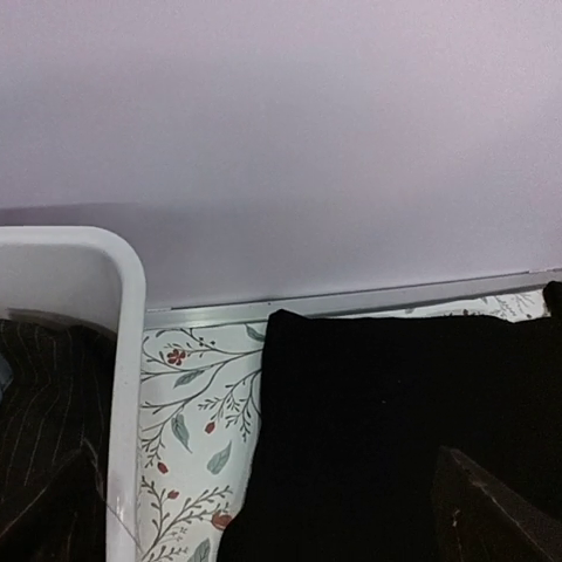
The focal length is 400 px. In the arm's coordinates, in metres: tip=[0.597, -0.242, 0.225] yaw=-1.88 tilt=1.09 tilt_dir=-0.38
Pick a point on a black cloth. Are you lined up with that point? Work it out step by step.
Black cloth: at (536, 398)
Going straight down, the gripper lands at: (226, 514)
Error right in the picture ~ 0.328 m
Error up in the picture ~ 0.089 m
Picture right, in the arm's axes = (cos(yaw), sin(yaw)) = (cos(-1.88), sin(-1.88)) = (-0.304, -0.953)
Picture up, in the arm's axes = (-sin(yaw), cos(yaw)) = (0.953, -0.304)
Move = error right * picture right + error up * picture up = 0.328 * (-0.304, -0.953) + 0.089 * (0.953, -0.304) = (-0.015, -0.340) m
New position = tip + move = (0.597, -0.242) + (-0.015, -0.340) = (0.582, -0.582) m
Length of the move = sqrt((-0.015)**2 + (-0.340)**2) = 0.340 m
Lined up (within 0.02 m)? 0.340 >= 0.02, so no
